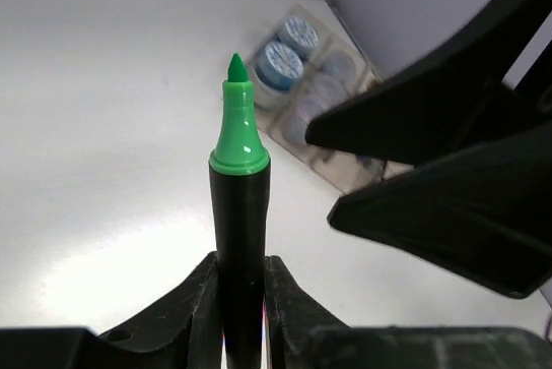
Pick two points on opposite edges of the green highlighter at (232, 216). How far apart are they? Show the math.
Actual span ≈ 1.4 cm
Edge pixels: (214, 216), (266, 216)
Span in pixels = 266 - 214 = 52 px
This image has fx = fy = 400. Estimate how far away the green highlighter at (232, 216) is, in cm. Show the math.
Depth = focal length * actual span / span in pixels = 400 * 1.4 / 52 = 10.8 cm
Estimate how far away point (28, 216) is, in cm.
37.6
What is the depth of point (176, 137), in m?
0.498
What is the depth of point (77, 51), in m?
0.487
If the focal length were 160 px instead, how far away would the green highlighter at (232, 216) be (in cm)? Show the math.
Depth = focal length * actual span / span in pixels = 160 * 1.4 / 52 = 4.3 cm
